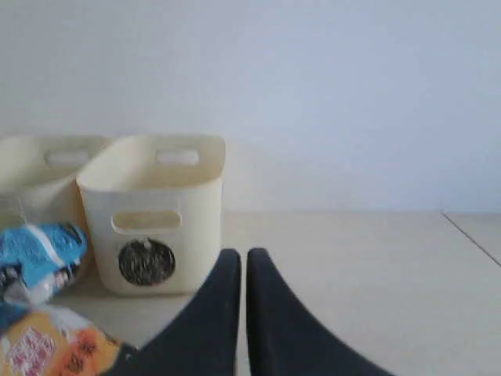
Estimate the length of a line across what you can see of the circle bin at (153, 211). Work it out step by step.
Physical size ≈ 15.9 cm
Edge pixels: (85, 215), (221, 215)
Apparent size = 221 - 85 = 136 px
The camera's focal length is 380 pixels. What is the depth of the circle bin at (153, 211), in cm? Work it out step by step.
Distance = focal length × physical size / apparent size = 380 × 15.9 / 136 = 44.4 cm
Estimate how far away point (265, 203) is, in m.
0.70
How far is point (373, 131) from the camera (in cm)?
65.3
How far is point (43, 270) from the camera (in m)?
0.37
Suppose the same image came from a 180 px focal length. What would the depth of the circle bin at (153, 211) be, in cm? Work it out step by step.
Distance = focal length × physical size / apparent size = 180 × 15.9 / 136 = 21.0 cm
